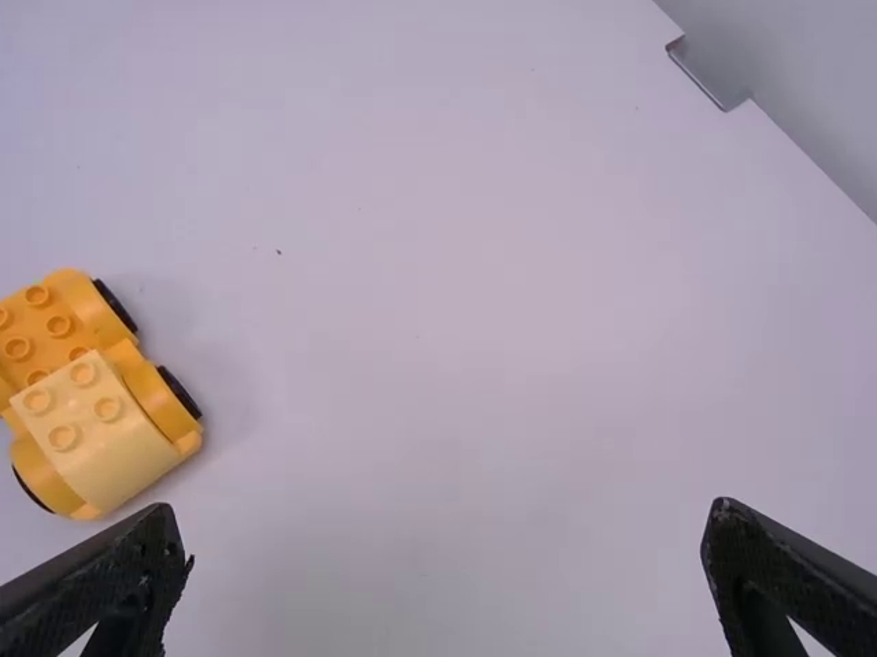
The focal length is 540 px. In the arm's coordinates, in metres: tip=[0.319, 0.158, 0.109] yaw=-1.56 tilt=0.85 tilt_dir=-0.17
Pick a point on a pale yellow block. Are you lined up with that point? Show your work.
Pale yellow block: pixel (80, 414)
Spot straight below the gripper: (374, 541)
Offset right in the image ≈ -0.109 m
Offset up in the image ≈ 0.040 m
Image right, in the arm's axes = (cos(yaw), sin(yaw)) = (cos(-1.56), sin(-1.56)) = (0.011, -1.000)
Image up, in the arm's axes = (-sin(yaw), cos(yaw)) = (1.000, 0.011)
Move = offset right × image right + offset up × image up = -0.109 × (0.011, -1.000) + 0.040 × (1.000, 0.011) = (0.039, 0.109) m
New position = tip + move = (0.319, 0.158) + (0.039, 0.109) = (0.358, 0.267) m
Length of the move = √(0.039² + 0.109²) = 0.116 m
Lined up (within 0.02 m)? 0.116 ≥ 0.02, so no
